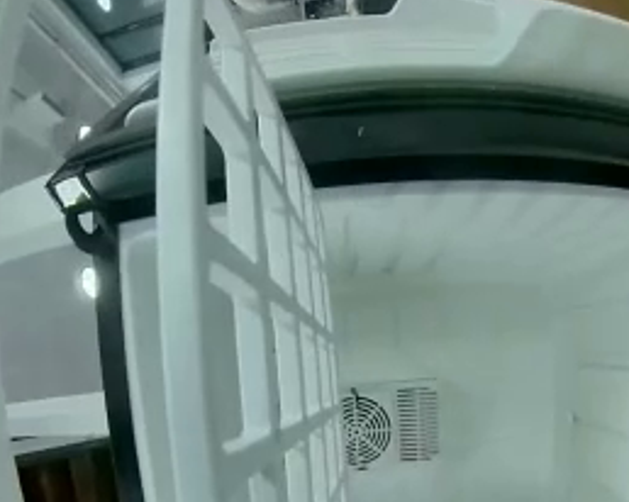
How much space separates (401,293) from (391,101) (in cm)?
24.7

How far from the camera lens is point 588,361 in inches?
13.27

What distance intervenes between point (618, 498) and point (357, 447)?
28.1cm

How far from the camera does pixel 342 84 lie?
0.198 meters

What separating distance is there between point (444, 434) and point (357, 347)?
0.140 m

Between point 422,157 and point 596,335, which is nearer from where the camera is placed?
point 422,157

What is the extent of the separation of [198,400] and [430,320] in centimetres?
36.7

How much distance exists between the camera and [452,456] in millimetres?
350

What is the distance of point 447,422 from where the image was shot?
363mm

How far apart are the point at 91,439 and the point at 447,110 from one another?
2.468 m

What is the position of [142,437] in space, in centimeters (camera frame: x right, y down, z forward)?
(-11.1, 11.2, 19.7)

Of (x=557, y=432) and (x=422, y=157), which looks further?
(x=557, y=432)

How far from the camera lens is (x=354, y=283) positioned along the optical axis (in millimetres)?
406

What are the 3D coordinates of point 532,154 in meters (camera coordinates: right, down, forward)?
(0.122, -0.061, 0.206)

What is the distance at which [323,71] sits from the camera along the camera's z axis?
0.206 metres

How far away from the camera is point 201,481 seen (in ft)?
0.181

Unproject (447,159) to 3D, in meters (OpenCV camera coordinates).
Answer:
(0.072, -0.052, 0.210)

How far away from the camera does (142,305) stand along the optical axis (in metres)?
0.225

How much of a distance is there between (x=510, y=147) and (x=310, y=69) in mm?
114

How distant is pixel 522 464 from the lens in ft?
1.110
